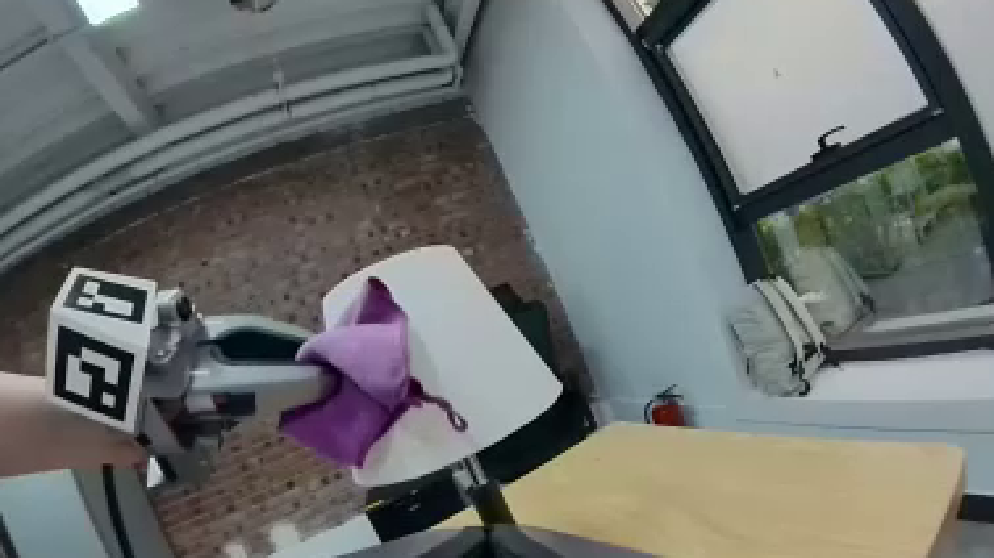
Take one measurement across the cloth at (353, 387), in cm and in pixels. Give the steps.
Actual span ≈ 9.0 cm
Opposite edges: (319, 333), (384, 436)
Span in pixels = √((384 - 319)² + (436 - 333)²) = 122 px
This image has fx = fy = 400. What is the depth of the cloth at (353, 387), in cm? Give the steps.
Distance = focal length × actual span / span in pixels = 400 × 9.0 / 122 = 29.5 cm
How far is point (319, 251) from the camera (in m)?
2.129
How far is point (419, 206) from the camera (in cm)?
231.5
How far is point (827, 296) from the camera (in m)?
1.307
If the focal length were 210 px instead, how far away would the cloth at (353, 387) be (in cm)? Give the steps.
Distance = focal length × actual span / span in pixels = 210 × 9.0 / 122 = 15.5 cm
